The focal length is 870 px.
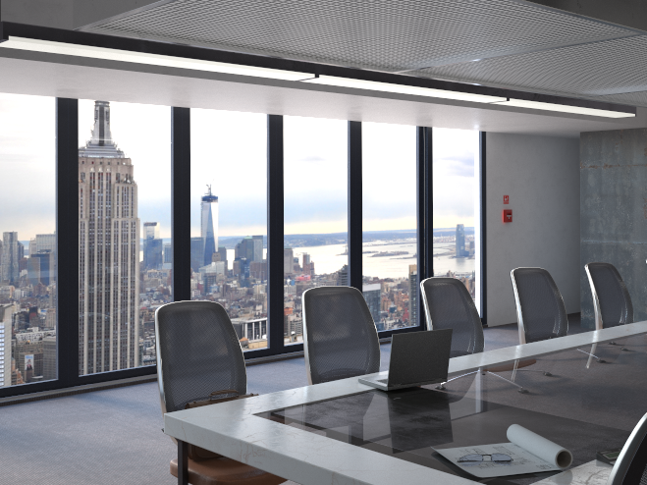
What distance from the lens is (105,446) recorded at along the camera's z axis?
6.05 m

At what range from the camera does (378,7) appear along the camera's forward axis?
113 inches

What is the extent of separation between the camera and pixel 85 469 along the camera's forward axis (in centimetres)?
553

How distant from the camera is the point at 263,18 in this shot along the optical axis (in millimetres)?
3045

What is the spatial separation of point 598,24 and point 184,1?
4.94 feet

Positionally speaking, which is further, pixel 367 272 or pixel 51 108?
pixel 367 272

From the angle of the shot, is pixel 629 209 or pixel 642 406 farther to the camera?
pixel 629 209

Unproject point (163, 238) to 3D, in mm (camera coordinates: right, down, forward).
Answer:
(-1512, -45, 8277)

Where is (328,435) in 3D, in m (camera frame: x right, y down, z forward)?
(0.02, 0.75, 3.46)

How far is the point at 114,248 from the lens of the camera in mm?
7941

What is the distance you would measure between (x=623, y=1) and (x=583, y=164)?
8.41 metres

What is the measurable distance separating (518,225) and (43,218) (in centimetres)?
664

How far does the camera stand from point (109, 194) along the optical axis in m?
7.89

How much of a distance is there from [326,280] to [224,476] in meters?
5.83

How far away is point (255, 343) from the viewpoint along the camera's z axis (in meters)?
9.04

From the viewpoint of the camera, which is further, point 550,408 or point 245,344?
point 245,344

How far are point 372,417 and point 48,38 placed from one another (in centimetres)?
244

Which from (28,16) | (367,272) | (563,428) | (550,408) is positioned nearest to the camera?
(563,428)

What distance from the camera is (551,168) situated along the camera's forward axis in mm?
12270

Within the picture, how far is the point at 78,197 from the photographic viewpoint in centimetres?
768

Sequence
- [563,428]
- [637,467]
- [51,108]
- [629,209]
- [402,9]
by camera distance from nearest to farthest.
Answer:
[637,467] → [402,9] → [563,428] → [51,108] → [629,209]

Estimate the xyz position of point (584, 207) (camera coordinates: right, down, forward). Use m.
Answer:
(3.38, -0.45, 11.19)

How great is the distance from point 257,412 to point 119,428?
3012mm
